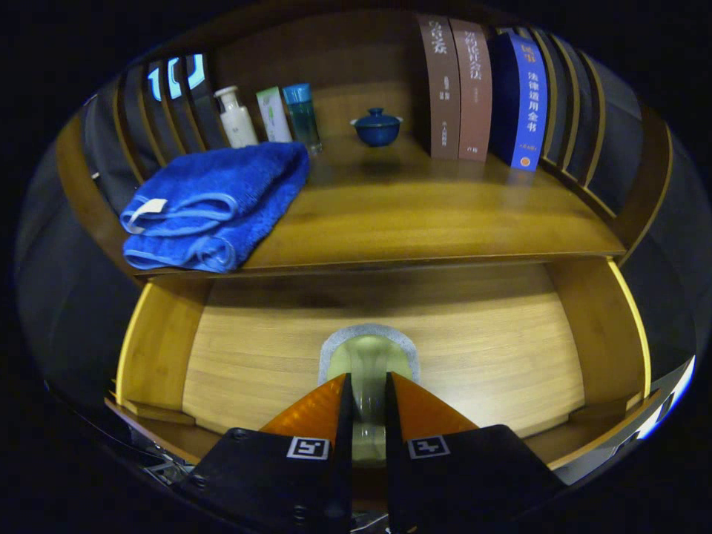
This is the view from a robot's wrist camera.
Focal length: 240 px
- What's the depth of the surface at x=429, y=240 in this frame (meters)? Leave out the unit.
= 0.165
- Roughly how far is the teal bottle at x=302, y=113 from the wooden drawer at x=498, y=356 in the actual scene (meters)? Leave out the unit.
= 0.416
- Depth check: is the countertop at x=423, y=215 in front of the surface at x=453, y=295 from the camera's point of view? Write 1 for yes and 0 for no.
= 1
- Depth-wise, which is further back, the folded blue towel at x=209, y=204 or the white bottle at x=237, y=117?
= white bottle
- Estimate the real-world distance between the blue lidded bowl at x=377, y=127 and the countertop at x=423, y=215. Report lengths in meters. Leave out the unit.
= 0.185
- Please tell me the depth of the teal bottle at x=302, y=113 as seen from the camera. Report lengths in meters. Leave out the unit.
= 0.264
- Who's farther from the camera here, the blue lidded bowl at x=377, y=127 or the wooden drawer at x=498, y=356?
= blue lidded bowl
